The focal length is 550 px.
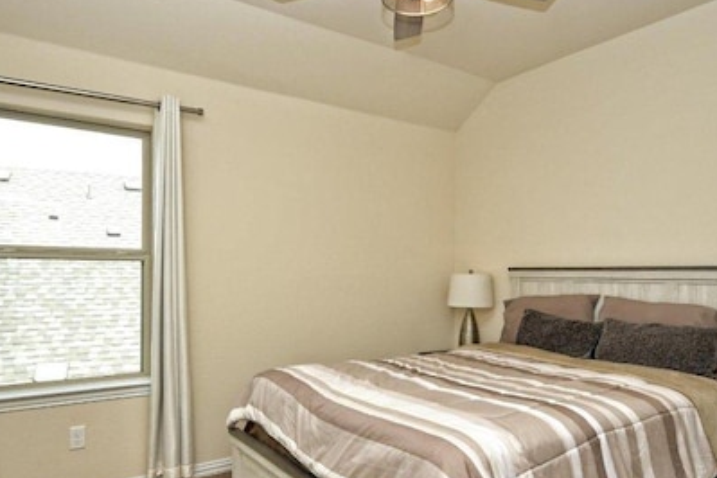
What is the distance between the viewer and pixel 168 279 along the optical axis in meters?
3.23

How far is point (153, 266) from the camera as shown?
3.27 meters

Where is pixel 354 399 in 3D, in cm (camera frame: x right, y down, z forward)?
(-1, 64, 217)

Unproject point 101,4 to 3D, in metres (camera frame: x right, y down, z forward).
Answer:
(-1.32, -1.20, 3.00)

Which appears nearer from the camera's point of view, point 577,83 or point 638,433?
point 638,433

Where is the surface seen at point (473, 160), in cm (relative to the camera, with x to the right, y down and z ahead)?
(96, -64, 459)

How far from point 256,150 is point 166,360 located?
1.47 m

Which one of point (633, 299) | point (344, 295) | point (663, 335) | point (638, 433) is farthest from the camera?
point (344, 295)

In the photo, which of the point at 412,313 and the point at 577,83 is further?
the point at 412,313

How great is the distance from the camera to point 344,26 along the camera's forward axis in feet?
11.4

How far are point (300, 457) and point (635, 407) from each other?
4.32ft

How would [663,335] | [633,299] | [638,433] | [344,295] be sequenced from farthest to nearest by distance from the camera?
[344,295], [633,299], [663,335], [638,433]

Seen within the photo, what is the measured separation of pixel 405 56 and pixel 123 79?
5.88 feet

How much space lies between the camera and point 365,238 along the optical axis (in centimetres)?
424

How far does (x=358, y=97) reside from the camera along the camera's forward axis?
13.5 ft

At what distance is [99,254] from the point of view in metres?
3.28

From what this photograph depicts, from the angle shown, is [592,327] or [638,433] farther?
[592,327]

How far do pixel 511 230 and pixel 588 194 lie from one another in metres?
0.71

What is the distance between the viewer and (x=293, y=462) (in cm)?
227

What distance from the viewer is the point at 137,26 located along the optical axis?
10.4 ft

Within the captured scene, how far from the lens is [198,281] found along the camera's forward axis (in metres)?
3.48

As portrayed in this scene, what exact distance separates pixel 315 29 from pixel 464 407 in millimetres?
2505

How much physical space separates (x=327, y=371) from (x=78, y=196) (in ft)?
5.88
